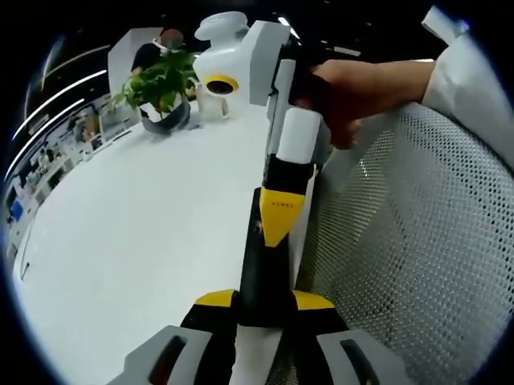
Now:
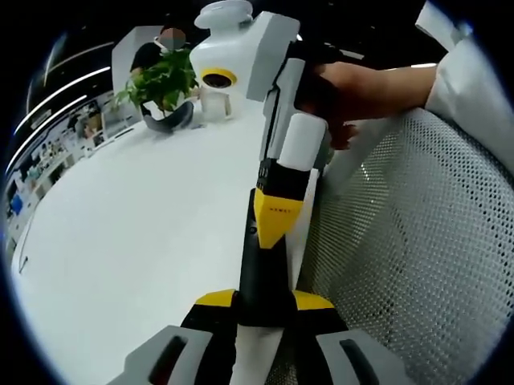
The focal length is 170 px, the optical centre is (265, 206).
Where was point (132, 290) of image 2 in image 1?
[134, 292]
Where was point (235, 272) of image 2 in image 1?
[236, 272]
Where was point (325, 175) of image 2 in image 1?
[323, 172]
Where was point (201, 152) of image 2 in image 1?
[199, 153]
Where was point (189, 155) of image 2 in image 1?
[188, 156]
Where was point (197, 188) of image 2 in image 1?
[195, 188]
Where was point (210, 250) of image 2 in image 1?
[210, 251]
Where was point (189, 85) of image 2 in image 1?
[186, 86]
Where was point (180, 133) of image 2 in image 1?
[177, 134]
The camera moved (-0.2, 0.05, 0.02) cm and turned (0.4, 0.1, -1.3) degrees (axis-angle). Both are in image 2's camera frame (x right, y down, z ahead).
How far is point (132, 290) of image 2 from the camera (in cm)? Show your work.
Same point in image 1: (134, 292)
Lens distortion: too large to triangulate
Depth by eye ≈ 11.6 cm
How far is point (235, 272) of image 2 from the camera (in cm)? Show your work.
Same point in image 1: (236, 272)
Lens distortion: small
Corrected for the turn = (236, 272) rotated by (-0.4, -0.1, 1.3) degrees = (234, 273)
Parallax in x = 234 - 235 = -1 px, too small to triangulate
Depth by eye ≈ 14.4 cm
